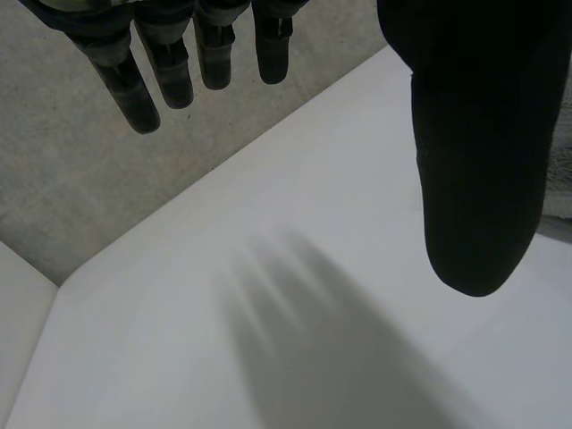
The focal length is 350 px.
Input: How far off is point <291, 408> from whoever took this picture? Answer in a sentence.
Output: Seen from the camera, point <291, 408> lies at a depth of 195 millimeters.
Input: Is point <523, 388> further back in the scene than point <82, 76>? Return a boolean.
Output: False
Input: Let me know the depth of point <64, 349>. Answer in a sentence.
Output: Relative to the camera, point <64, 349> sits at a depth of 400 millimeters.
